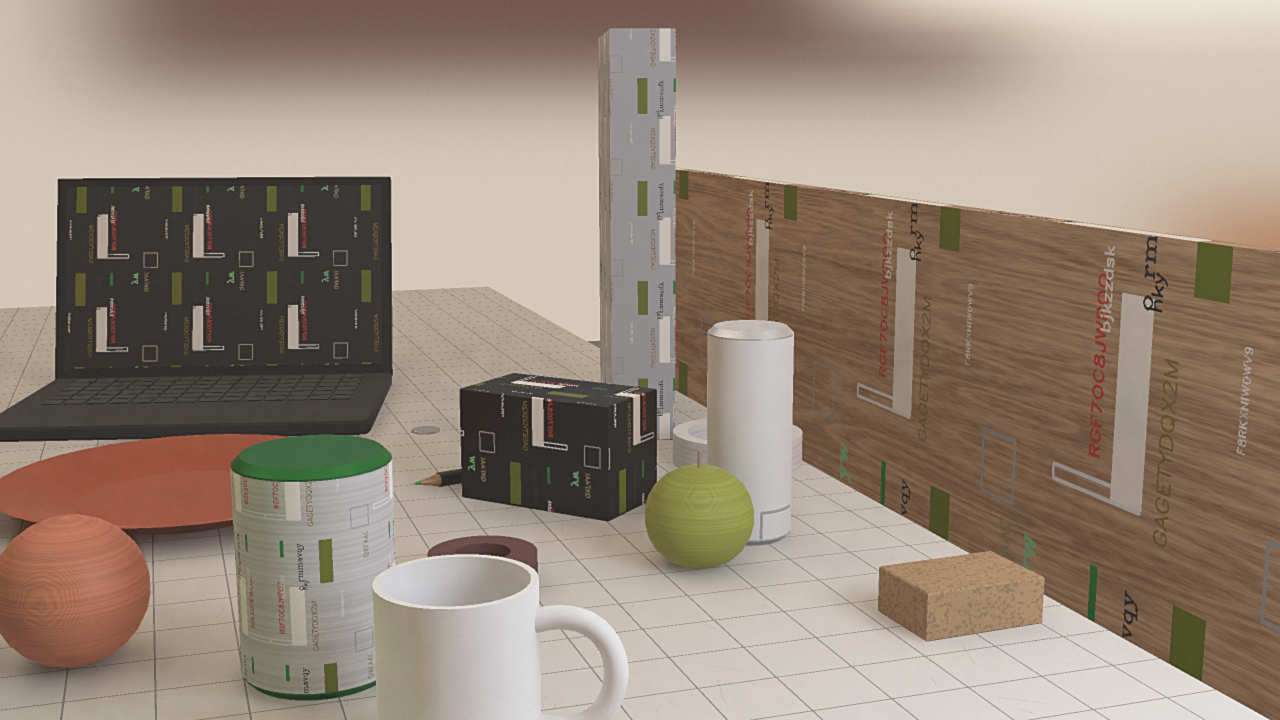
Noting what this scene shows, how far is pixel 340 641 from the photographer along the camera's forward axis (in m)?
0.657

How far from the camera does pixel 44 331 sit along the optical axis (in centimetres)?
170.1

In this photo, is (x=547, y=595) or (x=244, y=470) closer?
(x=244, y=470)

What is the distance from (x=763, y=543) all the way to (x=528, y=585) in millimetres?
336

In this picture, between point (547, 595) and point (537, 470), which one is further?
point (537, 470)

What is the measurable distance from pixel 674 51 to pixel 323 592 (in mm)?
594

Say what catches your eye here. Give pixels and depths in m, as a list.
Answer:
- box (638, 212): 1.125 m
- laptop (217, 309): 1.373 m

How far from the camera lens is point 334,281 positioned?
1.384 metres

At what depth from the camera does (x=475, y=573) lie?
0.612m

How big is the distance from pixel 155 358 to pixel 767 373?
73.3 centimetres

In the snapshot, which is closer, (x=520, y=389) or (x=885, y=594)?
(x=885, y=594)

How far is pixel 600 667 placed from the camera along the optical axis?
2.295ft

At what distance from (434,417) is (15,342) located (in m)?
0.656

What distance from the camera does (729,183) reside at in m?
1.856

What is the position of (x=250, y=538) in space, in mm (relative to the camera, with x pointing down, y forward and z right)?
(81, 652, -177)

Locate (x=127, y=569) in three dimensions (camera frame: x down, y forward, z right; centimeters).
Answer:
(10.0, 68.8, -24.5)

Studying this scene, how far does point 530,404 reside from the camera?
37.53 inches

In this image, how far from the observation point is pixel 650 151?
3.664 feet
